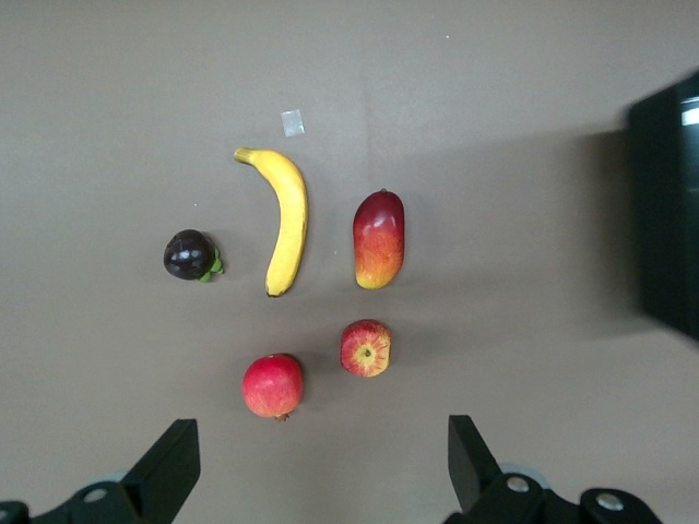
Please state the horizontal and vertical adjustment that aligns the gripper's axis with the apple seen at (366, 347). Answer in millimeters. Go 26 mm to the right and 68 mm down.
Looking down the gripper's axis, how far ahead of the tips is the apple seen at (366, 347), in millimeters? The apple seen at (366, 347): 352 mm.
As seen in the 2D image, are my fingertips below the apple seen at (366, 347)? Yes.
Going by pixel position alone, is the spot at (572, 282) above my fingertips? Yes.
